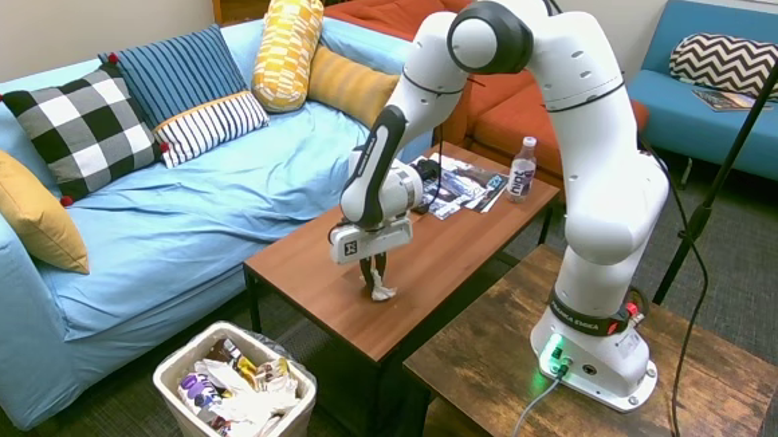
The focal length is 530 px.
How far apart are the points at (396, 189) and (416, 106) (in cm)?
18.6
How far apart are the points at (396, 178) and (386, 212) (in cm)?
7.4
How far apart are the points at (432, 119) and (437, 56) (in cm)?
11.1
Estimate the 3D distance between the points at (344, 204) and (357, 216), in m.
0.042
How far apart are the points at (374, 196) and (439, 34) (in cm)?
30.5
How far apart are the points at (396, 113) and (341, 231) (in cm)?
34.1
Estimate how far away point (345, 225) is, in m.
1.157
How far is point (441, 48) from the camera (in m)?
0.851
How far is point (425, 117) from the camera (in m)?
0.912
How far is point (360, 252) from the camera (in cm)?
118.1
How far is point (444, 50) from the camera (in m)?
0.851
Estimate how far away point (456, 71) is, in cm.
87.0
